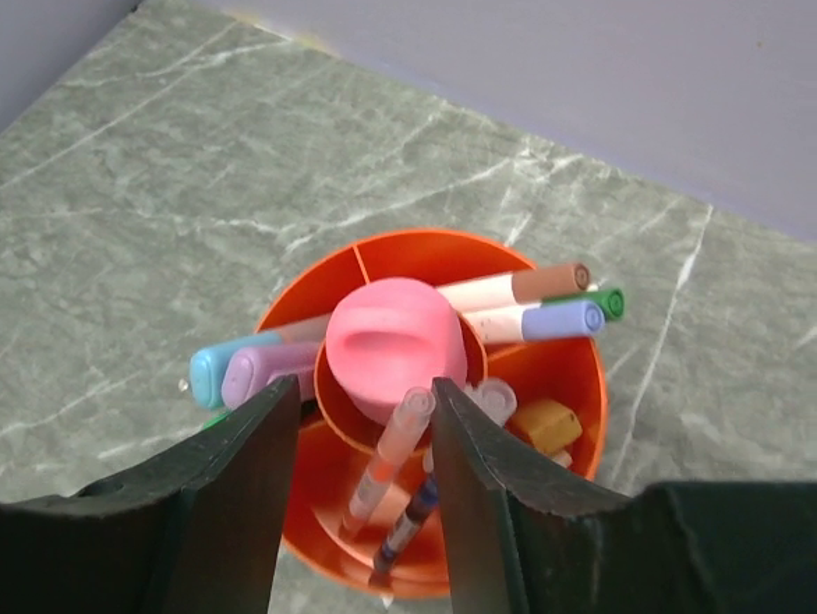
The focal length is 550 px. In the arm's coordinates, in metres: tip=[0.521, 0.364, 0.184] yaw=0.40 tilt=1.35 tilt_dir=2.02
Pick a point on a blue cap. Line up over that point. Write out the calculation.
Blue cap: pixel (563, 318)
Where the gripper would land: (373, 406)
Gap right in the image: about 0.061 m
Gap up in the image: about 0.037 m
Image right, in the arm's axes = (cos(yaw), sin(yaw)) = (cos(0.40), sin(0.40)) = (0.921, 0.389)
Image up, in the arm's axes = (-sin(yaw), cos(yaw)) = (-0.389, 0.921)
Move = gap right * image right + gap up * image up = 0.061 * (0.921, 0.389) + 0.037 * (-0.389, 0.921) = (0.042, 0.058) m
Goal = tip + move = (0.521, 0.364) + (0.042, 0.058) = (0.563, 0.422) m
Distance to move = sqrt(0.042^2 + 0.058^2) = 0.072 m
Lined up already (within 0.02 m)? 0.072 >= 0.02, so no
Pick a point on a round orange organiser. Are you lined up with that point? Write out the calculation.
Round orange organiser: pixel (561, 370)
Where the gripper would land: (373, 406)
Gap right in the image: about 0.064 m
Gap up in the image: about 0.036 m
Image right, in the arm's axes = (cos(yaw), sin(yaw)) = (cos(0.40), sin(0.40)) = (0.921, 0.389)
Image up, in the arm's axes = (-sin(yaw), cos(yaw)) = (-0.389, 0.921)
Move = gap right * image right + gap up * image up = 0.064 * (0.921, 0.389) + 0.036 * (-0.389, 0.921) = (0.045, 0.058) m
Goal = tip + move = (0.521, 0.364) + (0.045, 0.058) = (0.566, 0.422) m
Distance to move = sqrt(0.045^2 + 0.058^2) = 0.073 m
Lined up (within 0.02 m)? 0.073 >= 0.02, so no
